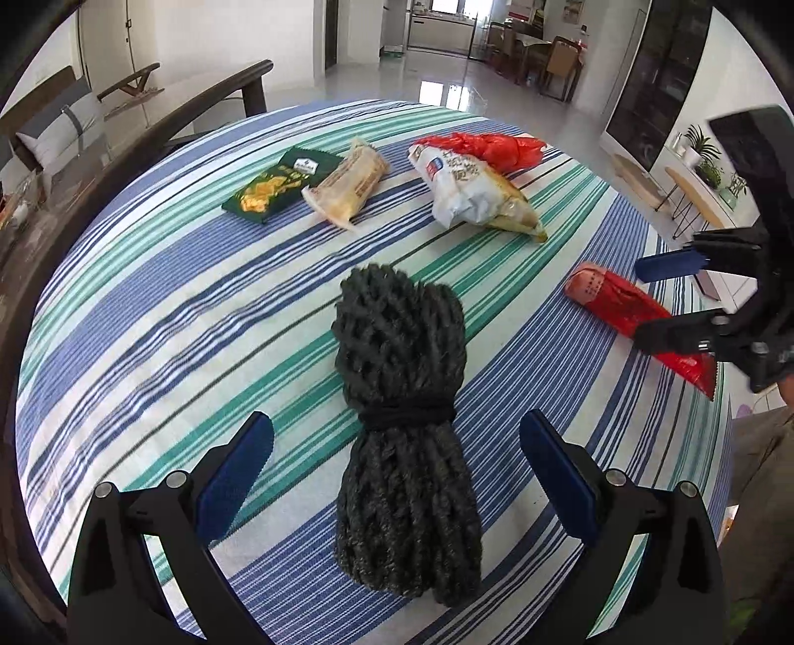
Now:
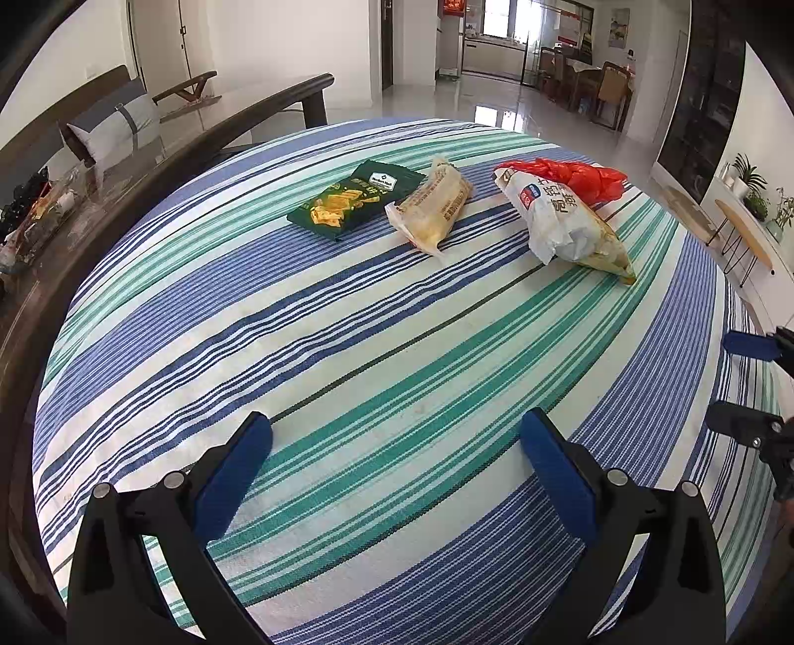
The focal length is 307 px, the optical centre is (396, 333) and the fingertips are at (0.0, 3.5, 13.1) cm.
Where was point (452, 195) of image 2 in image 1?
[366, 173]
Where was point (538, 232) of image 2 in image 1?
[439, 201]
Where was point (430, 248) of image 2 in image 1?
[344, 223]
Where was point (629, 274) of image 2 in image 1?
[539, 232]
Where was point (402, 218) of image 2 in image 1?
[316, 199]
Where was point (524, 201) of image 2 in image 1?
[429, 173]
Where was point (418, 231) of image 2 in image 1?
[332, 210]
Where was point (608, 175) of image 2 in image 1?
[525, 143]
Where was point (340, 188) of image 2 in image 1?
[267, 176]
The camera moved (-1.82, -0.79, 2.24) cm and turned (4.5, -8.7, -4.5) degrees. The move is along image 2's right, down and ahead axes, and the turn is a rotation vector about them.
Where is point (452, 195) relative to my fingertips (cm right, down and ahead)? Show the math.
Match in image 1: (366, 173)
Lens distortion: too large to triangulate
Estimated depth: about 17.6 cm
Right of the camera: about 3.6 cm
Down from the camera: about -8.6 cm
Offset = (right, down, depth) - fingertips = (3.6, -8.6, 17.6) - (0.0, 3.5, 13.1) = (3.6, -12.1, 4.5) cm
Would the fingertips close on that exact spot? no
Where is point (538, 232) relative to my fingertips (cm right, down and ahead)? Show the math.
Match in image 1: (439, 201)
Lens distortion: too large to triangulate
Estimated depth: about 13.8 cm
Right of the camera: about 7.3 cm
Down from the camera: about -5.1 cm
Offset = (right, down, depth) - fingertips = (7.3, -5.1, 13.8) - (0.0, 3.5, 13.1) = (7.3, -8.6, 0.7) cm
Would the fingertips close on that exact spot? no
